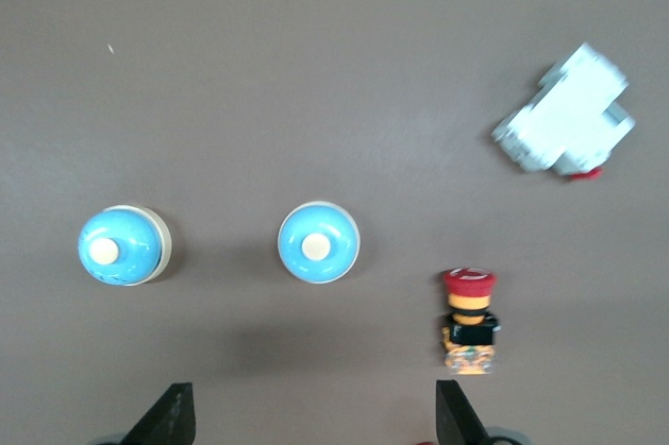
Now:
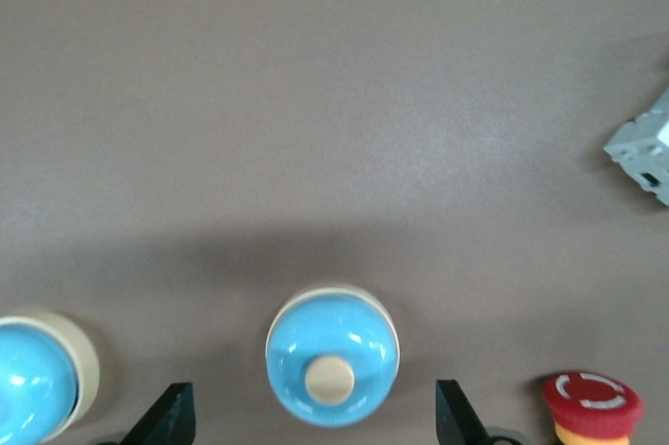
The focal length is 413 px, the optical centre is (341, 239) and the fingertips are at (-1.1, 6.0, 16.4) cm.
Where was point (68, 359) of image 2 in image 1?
[158, 235]
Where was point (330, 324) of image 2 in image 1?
[319, 219]
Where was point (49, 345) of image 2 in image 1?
[148, 224]
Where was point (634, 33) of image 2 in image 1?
[513, 65]
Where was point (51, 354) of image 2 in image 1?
[149, 229]
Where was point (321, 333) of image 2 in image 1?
[314, 223]
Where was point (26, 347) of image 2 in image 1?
[136, 223]
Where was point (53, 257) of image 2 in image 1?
[149, 172]
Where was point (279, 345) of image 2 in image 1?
[288, 228]
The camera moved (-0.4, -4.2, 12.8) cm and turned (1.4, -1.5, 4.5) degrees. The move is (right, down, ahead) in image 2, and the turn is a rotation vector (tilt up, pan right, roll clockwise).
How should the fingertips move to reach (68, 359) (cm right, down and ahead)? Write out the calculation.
Same point in image 1: (158, 235)
Lens distortion: small
Corrected for the turn = (158, 235) rotated by (-1.4, 1.5, -4.5) degrees = (171, 259)
Shift in x = 171 - 68 = 103 px
Pixels from centre = 171 - 341 = -170 px
Depth = (focal length * move right - pixels from centre * move ahead) / shift = (413 * (-0.4) - (-170) * 12.8) / 103 = (-165.2 - (-2176)) / 103 = 2010.8 / 103 = 19.5 cm
Right of the camera ≈ -13.0 cm
Down from the camera ≈ 5.8 cm
Offset = (right, down, depth) - fingertips = (-13.0, 5.8, 19.5) - (-1.1, 6.0, 16.4) = (-11.9, -0.2, 3.1) cm
Between the fingers? no
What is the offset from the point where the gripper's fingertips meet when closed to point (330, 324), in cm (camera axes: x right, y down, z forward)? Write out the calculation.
Same point in image 1: (319, 219)
Lens distortion: small
Corrected for the turn = (319, 219) rotated by (-1.4, 1.5, -4.5) degrees = (329, 230)
Shift in y = 230 - 324 = -94 px
Pixels from centre = 230 - 239 = -9 px
Depth = (focal length * move down - pixels from centre * move ahead) / shift = (413 * (-4.2) - (-9) * 12.8) / (-94) = (-1734.6 - (-115.2)) / (-94) = -1619.4 / (-94) = 17.2 cm
Right of the camera = (x - centre x) * depth / focal length = (330 - 341) * 17.2 / 413 = -0.5 cm
Down from the camera = (y - centre y) * depth / focal length = (324 - 239) * 17.2 / 413 = 3.5 cm
Offset = (right, down, depth) - fingertips = (-0.5, 3.5, 17.2) - (-1.1, 6.0, 16.4) = (0.6, -2.5, 0.8) cm
Between the fingers? no
